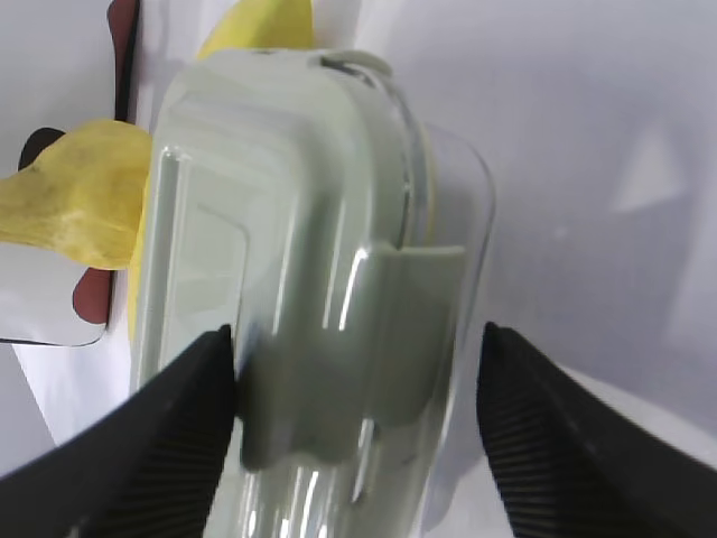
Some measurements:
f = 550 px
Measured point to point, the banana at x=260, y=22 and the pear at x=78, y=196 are 0.125 metres apart.
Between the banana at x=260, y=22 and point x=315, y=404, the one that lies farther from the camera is the banana at x=260, y=22.
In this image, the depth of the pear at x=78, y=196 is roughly 0.245 metres.
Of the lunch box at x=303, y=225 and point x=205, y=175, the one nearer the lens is the lunch box at x=303, y=225.
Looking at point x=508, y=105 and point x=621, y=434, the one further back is point x=508, y=105.
